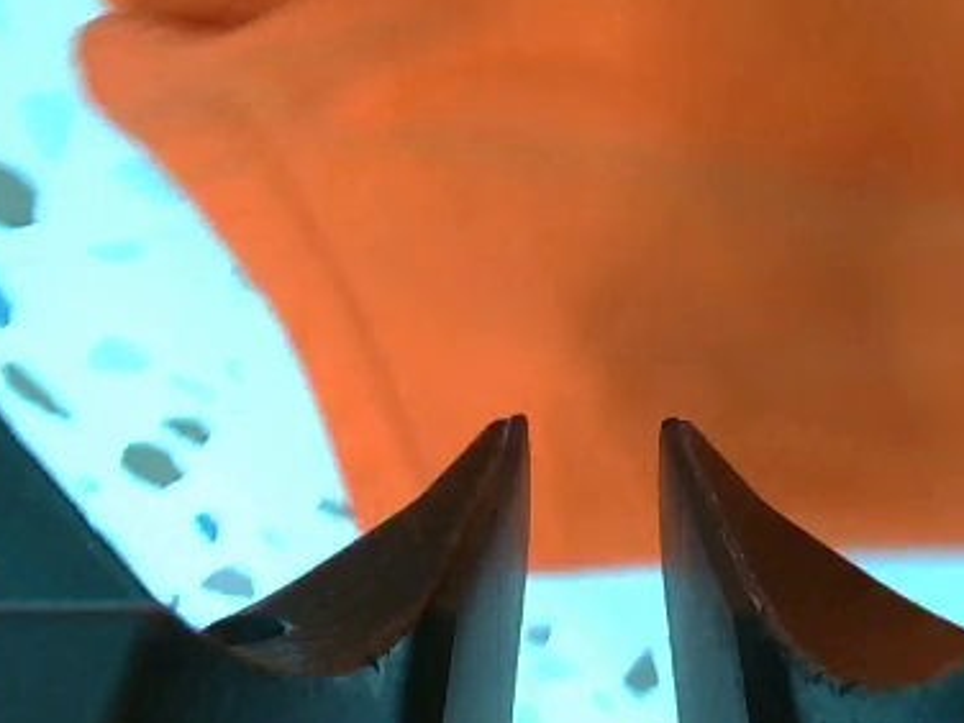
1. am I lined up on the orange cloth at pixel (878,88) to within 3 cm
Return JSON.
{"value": false}
